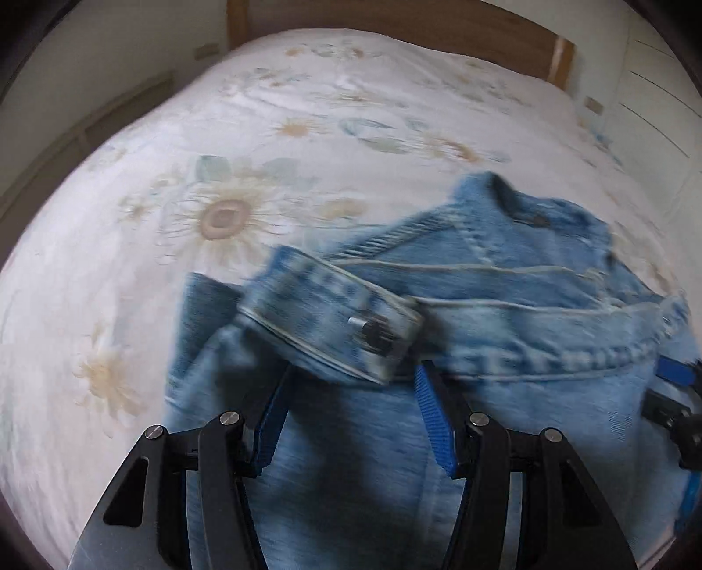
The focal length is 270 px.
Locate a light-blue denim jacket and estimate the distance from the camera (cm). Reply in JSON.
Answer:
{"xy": [504, 307], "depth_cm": 12.9}

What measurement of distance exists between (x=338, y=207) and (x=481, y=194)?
10.6 centimetres

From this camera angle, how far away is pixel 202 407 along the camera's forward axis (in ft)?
0.293

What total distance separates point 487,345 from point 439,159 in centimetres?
22.1

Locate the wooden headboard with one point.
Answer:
(395,17)

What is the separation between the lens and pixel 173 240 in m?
0.171

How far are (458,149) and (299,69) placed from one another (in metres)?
0.561

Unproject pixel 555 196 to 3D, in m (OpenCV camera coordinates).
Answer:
(0.247, -0.119, 0.242)

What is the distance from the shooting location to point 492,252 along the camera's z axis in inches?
6.35

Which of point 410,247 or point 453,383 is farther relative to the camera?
point 410,247

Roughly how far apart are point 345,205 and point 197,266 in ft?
0.385

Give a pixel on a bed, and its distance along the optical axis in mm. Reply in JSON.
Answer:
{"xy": [306, 109], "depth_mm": 339}

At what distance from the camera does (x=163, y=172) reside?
0.760 feet

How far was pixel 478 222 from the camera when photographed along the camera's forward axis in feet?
0.547

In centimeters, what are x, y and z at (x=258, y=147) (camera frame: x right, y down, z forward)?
(-10.7, -16.6, 25.8)

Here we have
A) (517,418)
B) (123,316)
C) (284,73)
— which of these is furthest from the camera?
(284,73)

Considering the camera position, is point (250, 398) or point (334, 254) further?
point (334, 254)

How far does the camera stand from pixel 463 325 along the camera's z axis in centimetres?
12.5

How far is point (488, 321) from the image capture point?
125 mm

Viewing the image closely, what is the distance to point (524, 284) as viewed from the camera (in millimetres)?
146

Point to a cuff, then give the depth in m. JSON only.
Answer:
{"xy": [333, 324], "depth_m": 0.105}
